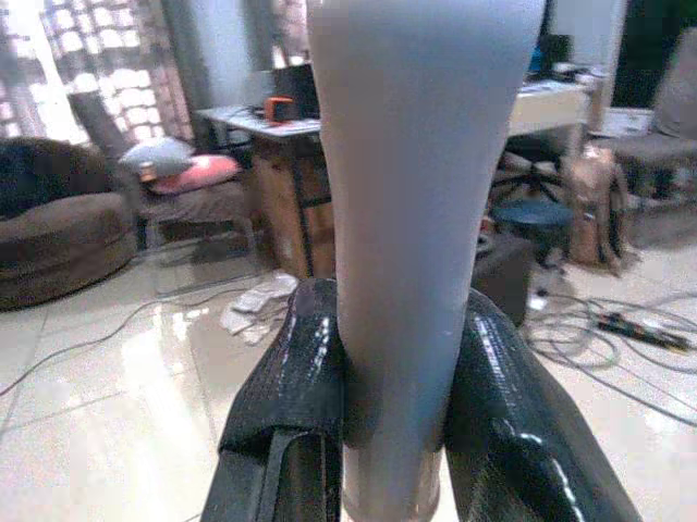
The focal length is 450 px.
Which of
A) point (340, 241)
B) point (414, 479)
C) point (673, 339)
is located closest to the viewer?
point (340, 241)

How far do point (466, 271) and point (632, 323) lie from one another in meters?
1.454

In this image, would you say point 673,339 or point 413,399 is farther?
point 673,339

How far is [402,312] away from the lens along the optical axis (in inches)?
2.41

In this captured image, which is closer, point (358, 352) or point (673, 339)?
point (358, 352)

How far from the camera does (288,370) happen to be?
6.1 cm

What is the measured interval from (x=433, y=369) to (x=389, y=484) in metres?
0.031

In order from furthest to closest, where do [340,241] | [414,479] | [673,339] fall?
[673,339] > [414,479] > [340,241]

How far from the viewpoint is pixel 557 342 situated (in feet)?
4.117

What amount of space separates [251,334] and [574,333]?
974mm

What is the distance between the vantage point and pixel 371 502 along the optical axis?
0.088 metres

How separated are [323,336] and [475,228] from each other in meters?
0.027

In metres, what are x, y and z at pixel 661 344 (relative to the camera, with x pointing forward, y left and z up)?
(1.202, -0.841, -0.224)

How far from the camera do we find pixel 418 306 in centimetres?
6.1

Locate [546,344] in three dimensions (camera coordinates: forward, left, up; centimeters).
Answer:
(125.0, -54.5, -23.2)

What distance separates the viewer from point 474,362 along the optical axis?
0.067 metres

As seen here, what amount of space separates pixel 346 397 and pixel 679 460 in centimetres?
113.3

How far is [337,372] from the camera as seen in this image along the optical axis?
0.206ft

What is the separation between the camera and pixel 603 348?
1.216m

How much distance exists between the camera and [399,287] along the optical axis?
0.195 feet

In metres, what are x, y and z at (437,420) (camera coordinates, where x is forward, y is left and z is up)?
(0.074, -0.014, -0.026)

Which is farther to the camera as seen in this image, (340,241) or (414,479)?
(414,479)
